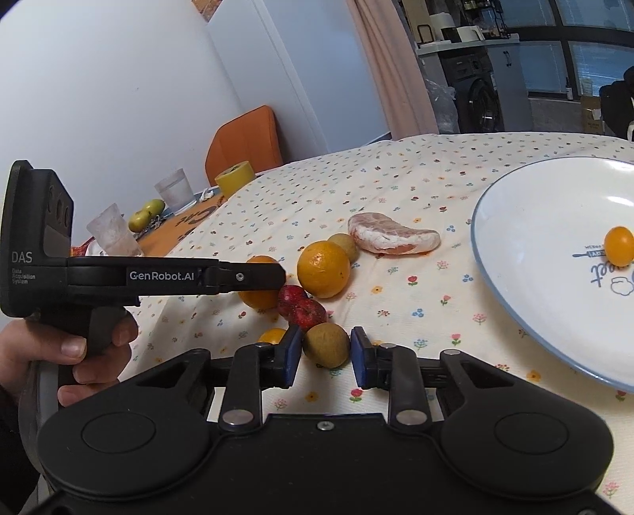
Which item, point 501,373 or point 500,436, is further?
point 501,373

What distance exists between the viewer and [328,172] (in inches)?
17.85

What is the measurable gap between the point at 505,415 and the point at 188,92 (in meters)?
1.51

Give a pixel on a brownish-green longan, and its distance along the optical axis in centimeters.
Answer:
[327,345], 13.9 centimeters

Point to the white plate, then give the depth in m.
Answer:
(515, 222), 0.169 m

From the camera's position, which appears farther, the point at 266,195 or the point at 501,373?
the point at 266,195

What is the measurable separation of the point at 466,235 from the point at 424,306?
0.246 ft

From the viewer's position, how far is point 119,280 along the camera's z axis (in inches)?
4.68

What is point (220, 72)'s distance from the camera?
1146 mm

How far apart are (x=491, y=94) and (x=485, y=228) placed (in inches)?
75.05

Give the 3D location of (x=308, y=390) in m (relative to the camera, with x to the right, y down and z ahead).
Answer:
(-0.010, 0.073, 0.156)

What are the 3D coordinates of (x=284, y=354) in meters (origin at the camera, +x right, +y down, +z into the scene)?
(-0.015, 0.033, 0.101)

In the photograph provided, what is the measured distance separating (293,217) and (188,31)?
139.1 centimetres

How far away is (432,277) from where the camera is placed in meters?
0.19

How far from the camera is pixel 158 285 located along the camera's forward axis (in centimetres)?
13.0

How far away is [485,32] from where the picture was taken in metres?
1.53

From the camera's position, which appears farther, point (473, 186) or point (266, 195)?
point (266, 195)

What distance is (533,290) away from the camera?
139mm

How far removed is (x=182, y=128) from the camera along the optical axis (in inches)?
45.53
